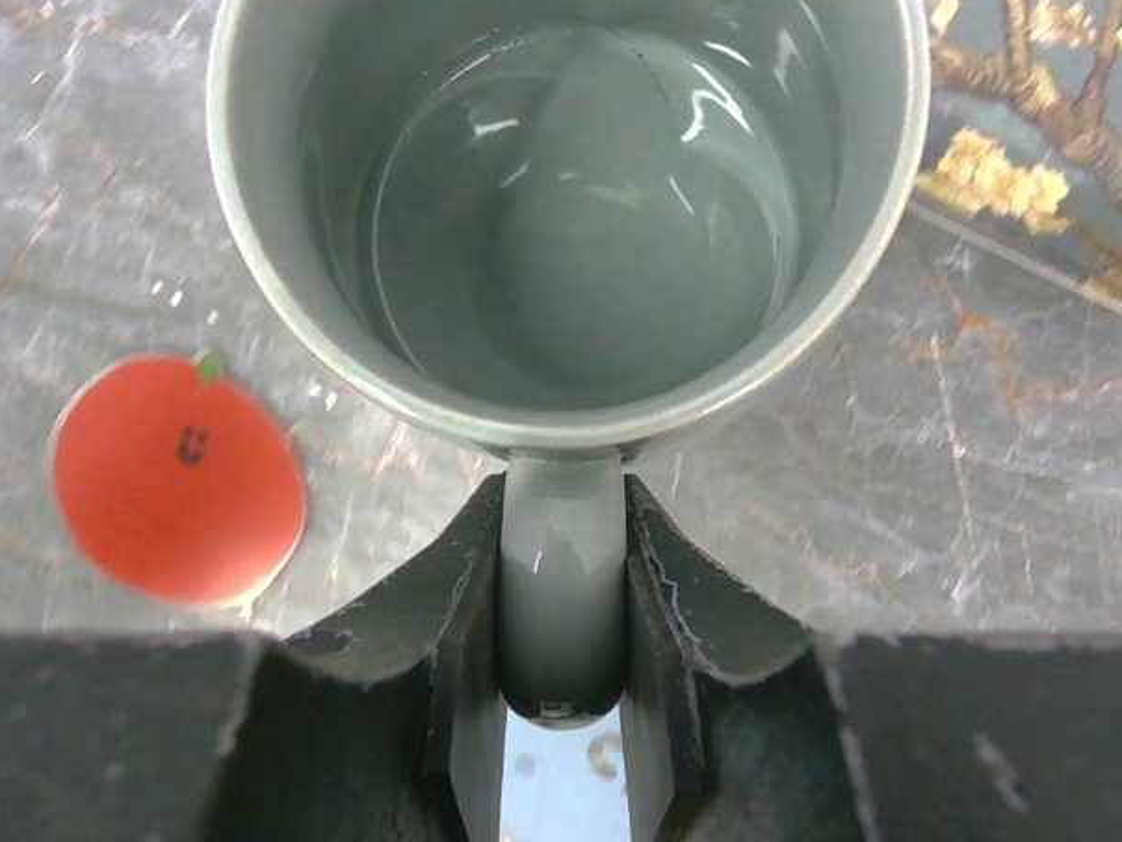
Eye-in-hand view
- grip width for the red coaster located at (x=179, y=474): 3.4 inches
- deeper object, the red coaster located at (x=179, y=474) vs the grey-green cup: The red coaster
